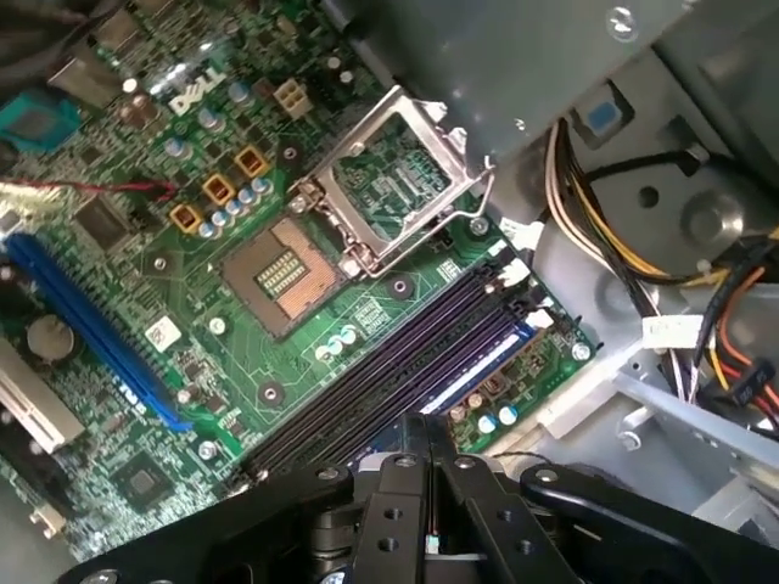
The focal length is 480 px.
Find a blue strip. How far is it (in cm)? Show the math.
Pixel: (68, 301)
Edges: (10, 235), (182, 430)
Apparent span = √((182 − 10)² + (430 − 235)²) = 260 px
True span ≈ 10.9 cm
Distance from the camera = focal length × true span ÷ apparent span = 480 × 10.9 ÷ 260 = 20.1 cm
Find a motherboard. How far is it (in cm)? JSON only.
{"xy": [225, 316], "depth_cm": 21.3}
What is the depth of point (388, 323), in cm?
21.4
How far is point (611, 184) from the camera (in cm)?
21.9
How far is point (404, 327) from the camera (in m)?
0.21
